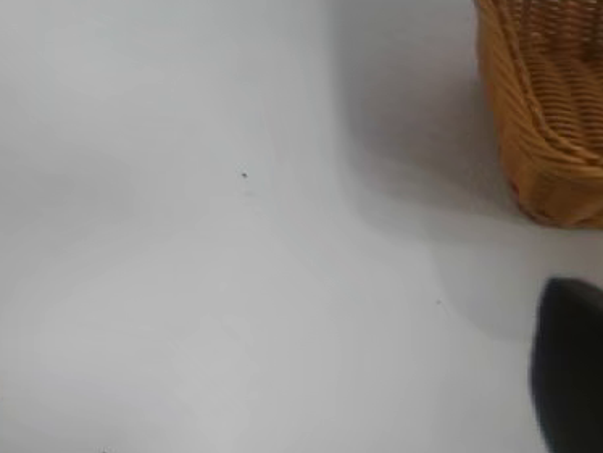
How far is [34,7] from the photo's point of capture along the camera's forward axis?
0.52m

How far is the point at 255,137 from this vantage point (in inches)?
18.94

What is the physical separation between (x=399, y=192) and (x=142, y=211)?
143 millimetres

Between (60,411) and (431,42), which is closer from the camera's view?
(60,411)

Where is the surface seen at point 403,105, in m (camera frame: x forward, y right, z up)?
(0.509, 0.063, 0.074)

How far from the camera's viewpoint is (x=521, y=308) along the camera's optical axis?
0.44 metres

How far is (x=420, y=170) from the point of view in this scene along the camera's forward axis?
0.48 metres

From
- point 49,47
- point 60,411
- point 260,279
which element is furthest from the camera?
point 49,47

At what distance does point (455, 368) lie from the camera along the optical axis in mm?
412

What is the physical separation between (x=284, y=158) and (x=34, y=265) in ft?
0.49

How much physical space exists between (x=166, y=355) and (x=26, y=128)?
163mm

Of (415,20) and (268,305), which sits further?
(415,20)

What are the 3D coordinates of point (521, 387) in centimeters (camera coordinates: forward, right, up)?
(12.4, 3.2, -2.3)

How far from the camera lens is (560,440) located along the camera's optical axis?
115 millimetres

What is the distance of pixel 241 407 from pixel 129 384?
0.170 feet

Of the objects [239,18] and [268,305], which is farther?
[239,18]

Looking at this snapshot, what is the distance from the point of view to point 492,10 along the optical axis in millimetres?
444

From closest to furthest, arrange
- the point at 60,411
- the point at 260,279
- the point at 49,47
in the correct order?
the point at 60,411 → the point at 260,279 → the point at 49,47

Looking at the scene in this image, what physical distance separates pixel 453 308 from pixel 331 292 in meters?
0.06

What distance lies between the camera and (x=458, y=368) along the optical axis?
0.41 meters

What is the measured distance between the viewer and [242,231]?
17.44 inches

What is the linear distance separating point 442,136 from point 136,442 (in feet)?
0.82

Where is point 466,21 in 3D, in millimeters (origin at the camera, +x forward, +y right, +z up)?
(560, 112, 139)
